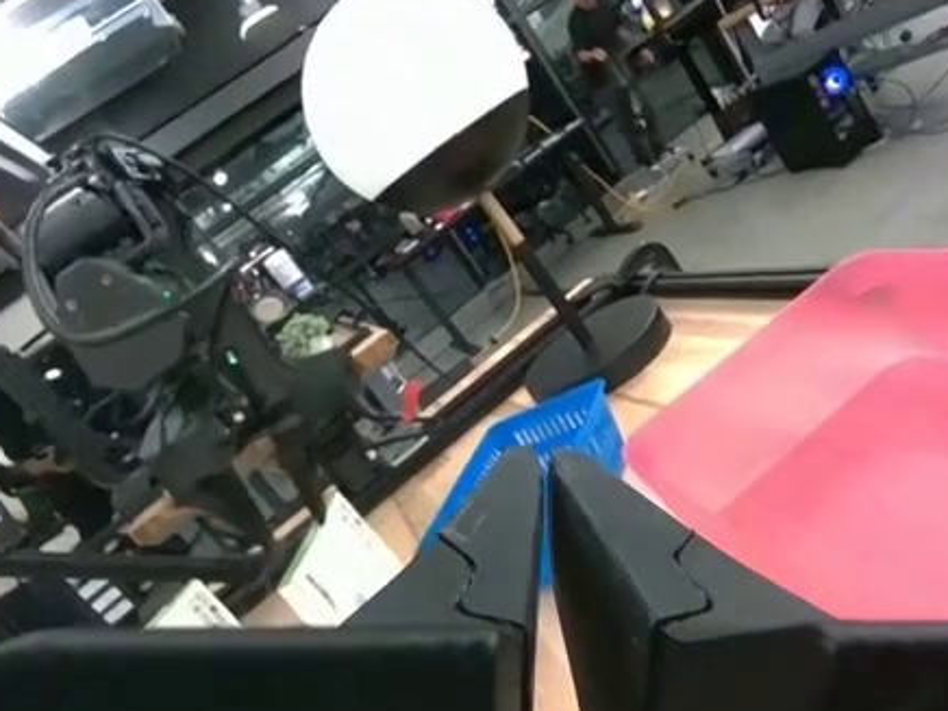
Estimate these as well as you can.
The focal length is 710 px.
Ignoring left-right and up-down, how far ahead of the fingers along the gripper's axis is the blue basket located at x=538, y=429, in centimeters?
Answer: 39.9 cm.
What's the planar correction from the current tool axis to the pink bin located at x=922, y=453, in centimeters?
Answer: Right by 20.1 cm / down by 10.5 cm.
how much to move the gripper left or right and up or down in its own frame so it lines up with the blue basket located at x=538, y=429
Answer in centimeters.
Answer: Right by 2.7 cm / down by 18.4 cm.
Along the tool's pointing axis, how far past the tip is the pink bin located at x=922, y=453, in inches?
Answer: 8.3 in.
